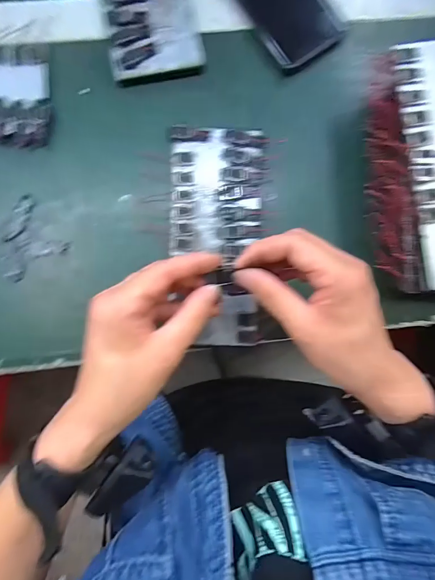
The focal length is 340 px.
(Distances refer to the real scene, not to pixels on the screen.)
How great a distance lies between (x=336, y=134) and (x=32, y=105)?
279 mm

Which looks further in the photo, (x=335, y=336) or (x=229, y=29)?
(x=229, y=29)

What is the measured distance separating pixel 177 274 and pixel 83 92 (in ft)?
0.710

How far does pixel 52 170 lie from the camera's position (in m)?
0.310

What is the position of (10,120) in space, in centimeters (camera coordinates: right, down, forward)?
(-18.7, -15.3, 30.3)

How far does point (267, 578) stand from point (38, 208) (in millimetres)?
327

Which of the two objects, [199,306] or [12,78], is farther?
[12,78]

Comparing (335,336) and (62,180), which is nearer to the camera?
(335,336)

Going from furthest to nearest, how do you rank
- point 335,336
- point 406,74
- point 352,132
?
1. point 352,132
2. point 406,74
3. point 335,336

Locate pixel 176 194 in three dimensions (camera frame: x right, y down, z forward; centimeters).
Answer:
(-3.8, -8.8, 30.9)

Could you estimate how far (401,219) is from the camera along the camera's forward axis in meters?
0.280

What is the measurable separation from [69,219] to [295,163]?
21.7cm

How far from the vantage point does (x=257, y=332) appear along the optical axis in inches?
12.24

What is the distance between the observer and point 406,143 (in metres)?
0.272

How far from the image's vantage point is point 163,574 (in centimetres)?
19.1

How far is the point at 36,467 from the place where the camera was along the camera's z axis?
0.712 ft

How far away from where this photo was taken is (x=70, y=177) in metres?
0.311

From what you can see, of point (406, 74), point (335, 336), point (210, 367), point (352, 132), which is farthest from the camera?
point (210, 367)

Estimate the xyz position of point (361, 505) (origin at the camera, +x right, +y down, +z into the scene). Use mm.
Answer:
(89, 134, 209)

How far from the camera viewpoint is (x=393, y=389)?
0.758 ft

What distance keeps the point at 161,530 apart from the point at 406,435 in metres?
0.187

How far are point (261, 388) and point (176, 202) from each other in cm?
26.2

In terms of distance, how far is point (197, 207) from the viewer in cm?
31.1
